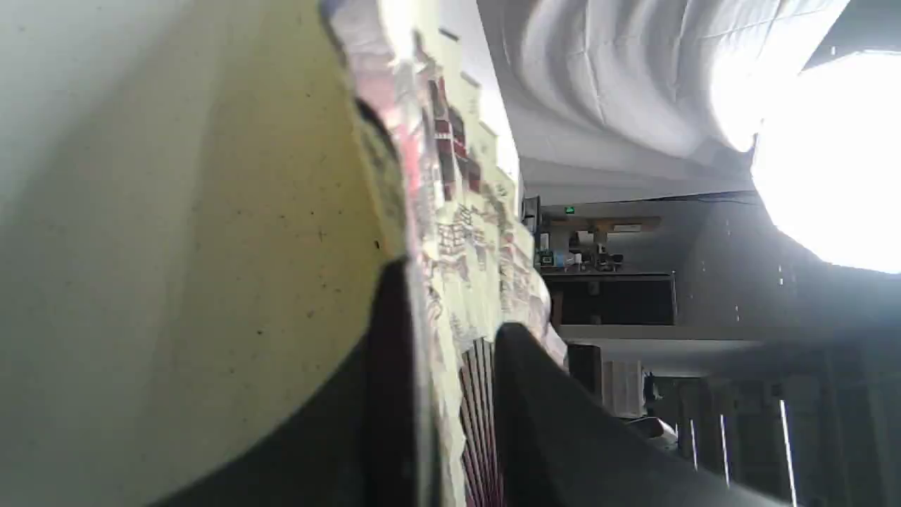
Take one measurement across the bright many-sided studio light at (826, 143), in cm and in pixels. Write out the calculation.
Physical span ≈ 78.3 cm
Endpoints: (826, 63), (826, 260)
Apparent span = 260 − 63 = 197 px
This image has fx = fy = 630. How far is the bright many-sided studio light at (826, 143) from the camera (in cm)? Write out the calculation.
Depth = focal length × physical span ÷ apparent span = 630 × 78.3 ÷ 197 = 250.4 cm
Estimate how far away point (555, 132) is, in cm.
252.7
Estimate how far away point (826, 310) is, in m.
5.063
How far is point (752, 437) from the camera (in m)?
5.791
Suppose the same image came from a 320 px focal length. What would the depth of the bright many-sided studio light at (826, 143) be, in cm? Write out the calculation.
Depth = focal length × physical span ÷ apparent span = 320 × 78.3 ÷ 197 = 127.2 cm
